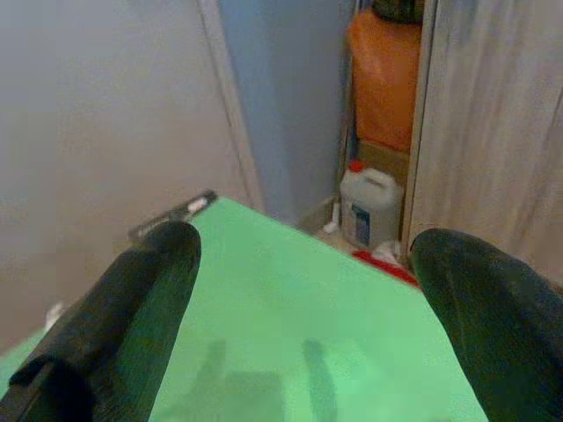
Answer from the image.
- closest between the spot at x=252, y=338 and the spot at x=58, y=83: The spot at x=252, y=338.
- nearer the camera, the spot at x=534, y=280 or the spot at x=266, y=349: The spot at x=534, y=280.
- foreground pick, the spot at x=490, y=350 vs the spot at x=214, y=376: The spot at x=490, y=350.
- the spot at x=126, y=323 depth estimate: 6.1 cm.
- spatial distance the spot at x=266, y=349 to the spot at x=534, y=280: 27.3 cm.
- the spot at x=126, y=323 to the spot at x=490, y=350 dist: 6.8 cm.
